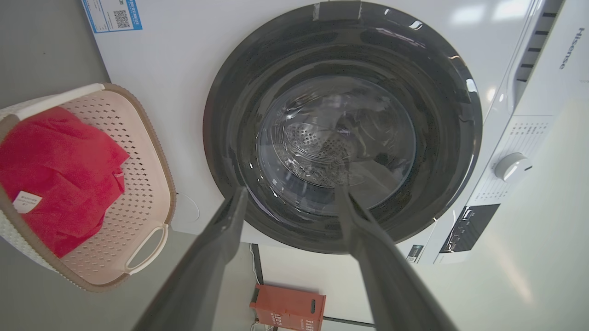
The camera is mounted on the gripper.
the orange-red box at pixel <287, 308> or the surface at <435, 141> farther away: the orange-red box at pixel <287, 308>
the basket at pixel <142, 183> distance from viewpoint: 51.2 cm
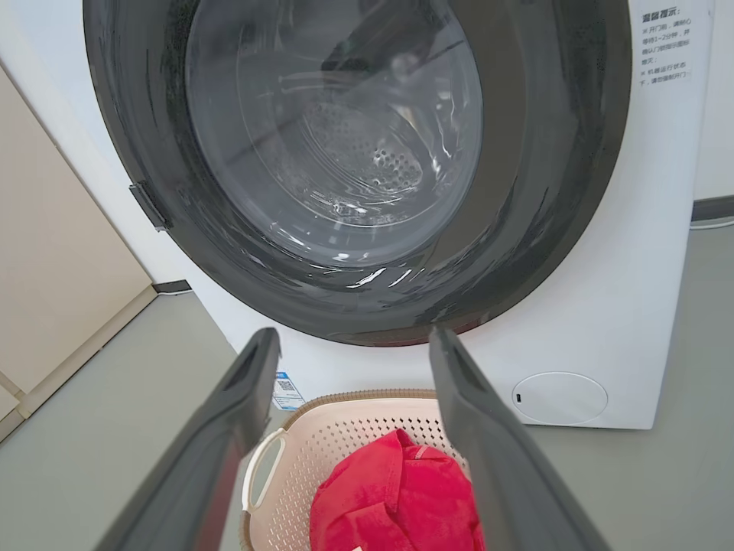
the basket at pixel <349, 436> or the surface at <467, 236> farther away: the basket at pixel <349, 436>
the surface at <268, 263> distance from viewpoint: 49.5 cm
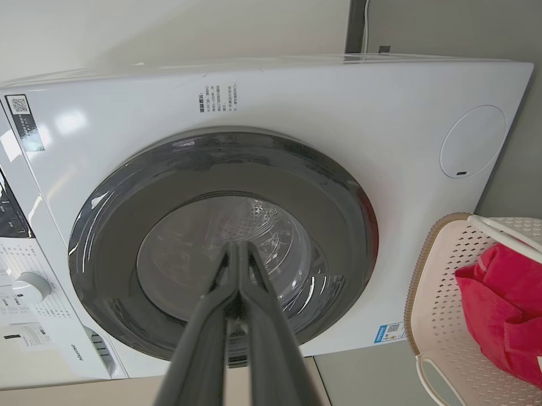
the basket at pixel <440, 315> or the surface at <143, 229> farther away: the basket at pixel <440, 315>
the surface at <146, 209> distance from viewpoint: 38.8 cm
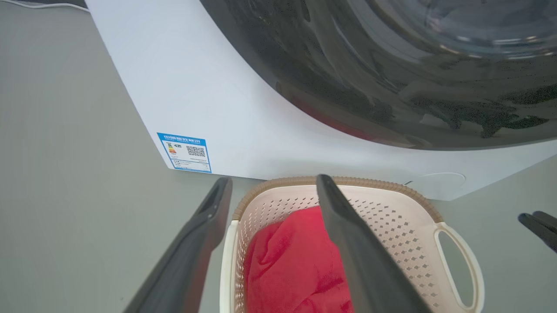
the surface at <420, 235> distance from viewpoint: 31.3 cm
